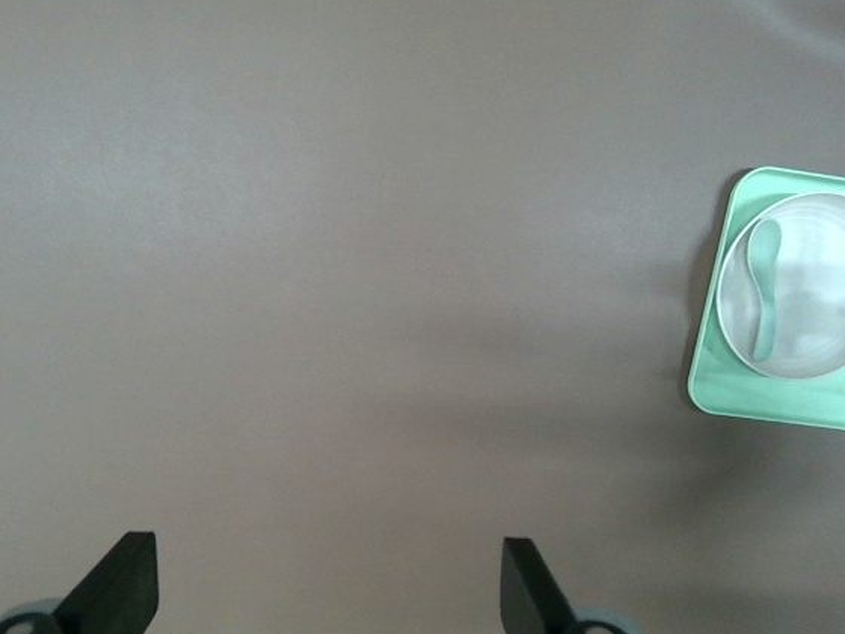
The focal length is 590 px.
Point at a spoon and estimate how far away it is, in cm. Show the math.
Position in the image: (765, 236)
Edge pixels: (764, 219), (764, 360)
Size in the image = 360 - 219 = 141 px
Actual size ≈ 15.1 cm
Distance from the camera = focal length * actual size / size in the image = 590 * 15.1 / 141 = 63.2 cm
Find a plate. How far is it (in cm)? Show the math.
Position in the image: (809, 267)
Edge pixels: (780, 201), (780, 376)
Size in the image = 376 - 201 = 175 px
Actual size ≈ 18.8 cm
Distance from the camera = focal length * actual size / size in the image = 590 * 18.8 / 175 = 63.4 cm
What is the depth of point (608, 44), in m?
0.584
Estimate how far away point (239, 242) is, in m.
0.599
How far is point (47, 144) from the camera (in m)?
0.575
